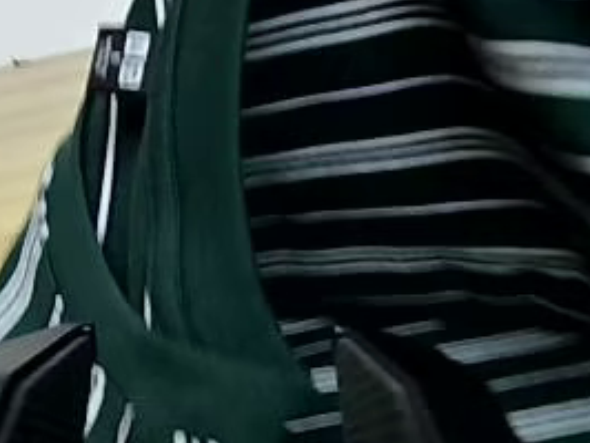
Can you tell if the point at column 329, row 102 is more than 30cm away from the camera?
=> No
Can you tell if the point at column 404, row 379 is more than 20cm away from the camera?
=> No
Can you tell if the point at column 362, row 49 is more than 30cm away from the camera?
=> No
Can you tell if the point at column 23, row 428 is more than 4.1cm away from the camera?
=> Yes
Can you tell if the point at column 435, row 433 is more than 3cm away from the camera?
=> Yes
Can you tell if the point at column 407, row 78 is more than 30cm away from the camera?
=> No
